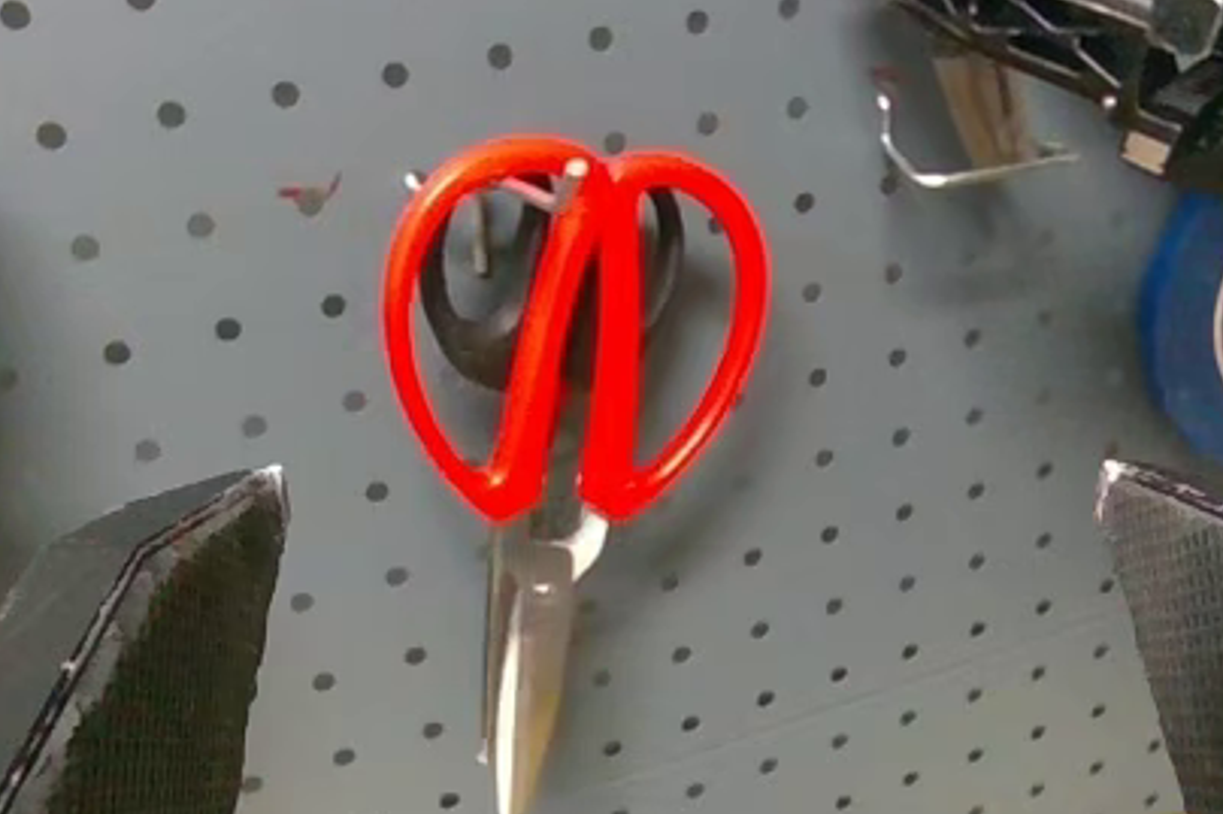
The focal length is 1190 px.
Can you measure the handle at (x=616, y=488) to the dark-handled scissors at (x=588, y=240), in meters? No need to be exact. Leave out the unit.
0.06
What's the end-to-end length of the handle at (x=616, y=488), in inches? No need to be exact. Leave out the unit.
3
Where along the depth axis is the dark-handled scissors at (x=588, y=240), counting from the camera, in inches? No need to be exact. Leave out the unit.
10
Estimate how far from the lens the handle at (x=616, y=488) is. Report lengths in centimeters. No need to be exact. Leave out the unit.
27
